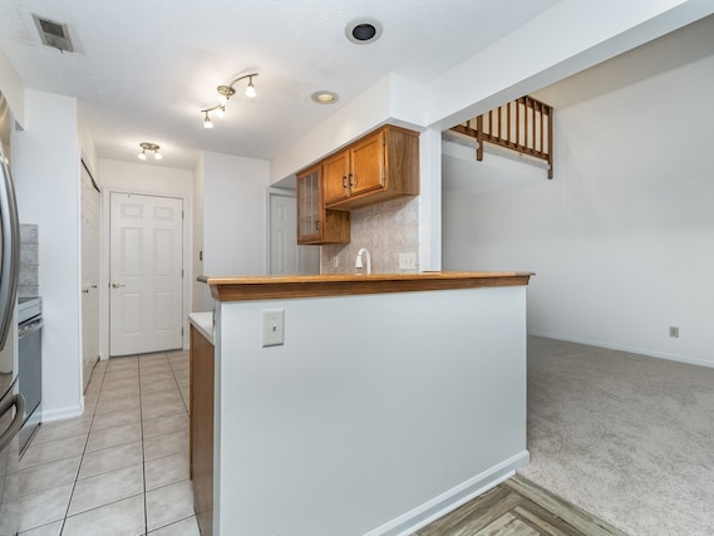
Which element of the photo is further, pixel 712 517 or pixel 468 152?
pixel 468 152

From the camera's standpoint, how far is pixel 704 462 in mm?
2010

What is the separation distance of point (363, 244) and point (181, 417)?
2099 millimetres

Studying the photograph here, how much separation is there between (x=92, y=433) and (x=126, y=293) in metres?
2.39

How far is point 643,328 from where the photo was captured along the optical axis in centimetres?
422

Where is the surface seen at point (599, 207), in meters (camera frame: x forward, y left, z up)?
(4.52, -2.97, 0.74)

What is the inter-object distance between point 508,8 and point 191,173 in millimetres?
4148

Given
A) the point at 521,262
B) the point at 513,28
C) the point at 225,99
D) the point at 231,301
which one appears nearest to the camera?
the point at 231,301

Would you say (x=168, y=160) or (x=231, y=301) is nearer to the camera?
(x=231, y=301)

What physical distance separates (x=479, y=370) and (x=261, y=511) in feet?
3.63

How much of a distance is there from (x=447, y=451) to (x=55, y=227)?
304 cm

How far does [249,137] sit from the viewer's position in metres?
3.69

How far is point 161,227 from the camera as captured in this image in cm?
453

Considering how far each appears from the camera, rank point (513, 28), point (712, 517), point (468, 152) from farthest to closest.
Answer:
point (468, 152)
point (513, 28)
point (712, 517)

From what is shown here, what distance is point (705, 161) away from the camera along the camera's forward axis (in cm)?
375

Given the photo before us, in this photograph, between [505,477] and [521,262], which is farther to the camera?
[521,262]

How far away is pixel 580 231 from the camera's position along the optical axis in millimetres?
4712

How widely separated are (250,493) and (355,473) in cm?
40

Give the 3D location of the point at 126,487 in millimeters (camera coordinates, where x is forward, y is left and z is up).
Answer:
(1775, 1157, -1099)

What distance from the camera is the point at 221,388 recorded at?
3.54ft

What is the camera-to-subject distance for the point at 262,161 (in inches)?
176

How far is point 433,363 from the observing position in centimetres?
156

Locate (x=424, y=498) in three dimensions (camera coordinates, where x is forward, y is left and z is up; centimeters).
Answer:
(154, -29, -98)
